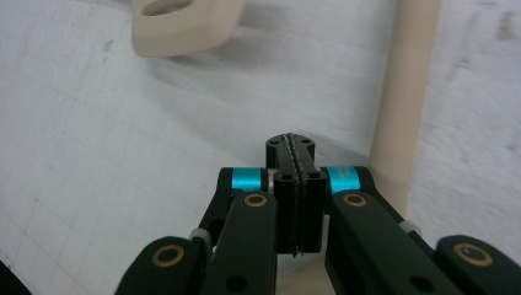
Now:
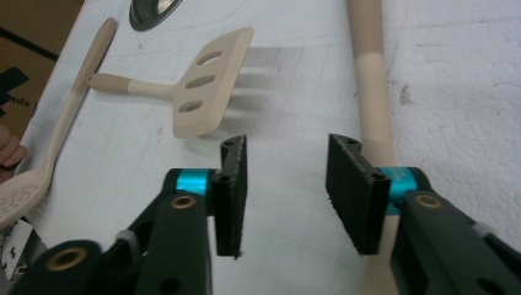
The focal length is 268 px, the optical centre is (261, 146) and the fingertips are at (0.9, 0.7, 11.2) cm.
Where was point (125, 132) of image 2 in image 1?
[51, 42]
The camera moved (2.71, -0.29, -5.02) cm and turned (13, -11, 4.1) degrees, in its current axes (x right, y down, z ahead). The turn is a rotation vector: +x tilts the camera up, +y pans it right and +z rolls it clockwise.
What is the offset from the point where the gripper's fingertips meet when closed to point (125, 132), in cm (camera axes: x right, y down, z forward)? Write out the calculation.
In image 1: (51, 42)
Lens distortion: small
Corrected for the turn = (51, 42) rotated by (-13, 11, -4.1) degrees = (128, 126)
Disparity in y = 126 - 132 = -6 px, too small to triangulate
Estimated depth: about 28.0 cm
Right of the camera = (x - centre x) * depth / focal length = (125 - 261) * 28.0 / 268 = -14.2 cm
Down from the camera = (y - centre y) * depth / focal length = (132 - 146) * 28.0 / 268 = -1.5 cm
From the fingertips = (right, down, depth) - fingertips = (-14.2, -1.5, 28.0) - (0.9, 0.7, 11.2) = (-15.1, -2.2, 16.8) cm
Is that point where the fingertips would close? no
